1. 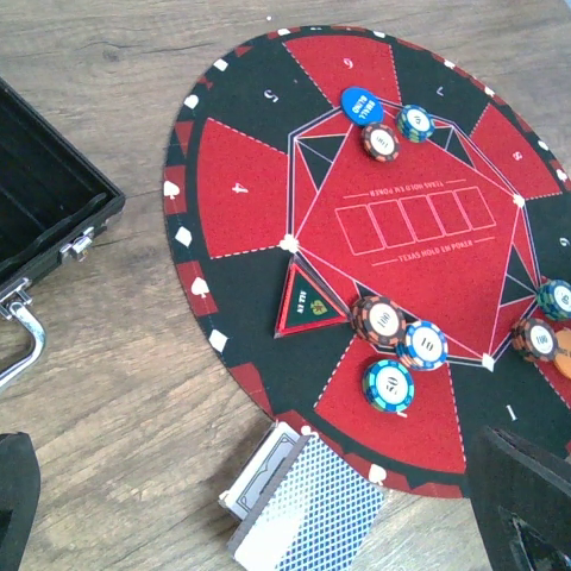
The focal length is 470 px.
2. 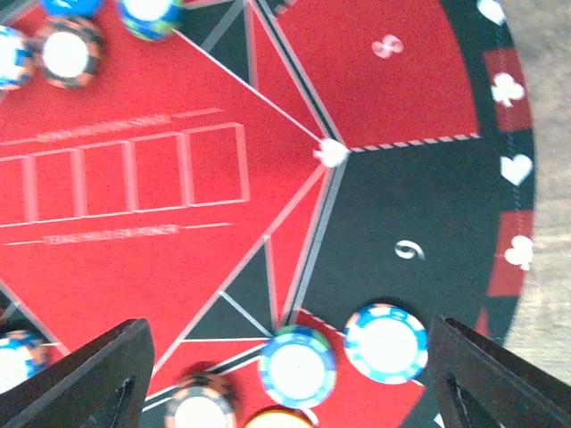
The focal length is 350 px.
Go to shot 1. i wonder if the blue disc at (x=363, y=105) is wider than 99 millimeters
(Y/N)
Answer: N
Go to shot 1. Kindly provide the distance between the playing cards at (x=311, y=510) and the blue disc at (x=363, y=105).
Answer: 381 millimeters
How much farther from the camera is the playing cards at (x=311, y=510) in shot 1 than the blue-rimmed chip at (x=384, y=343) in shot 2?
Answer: 97 millimeters
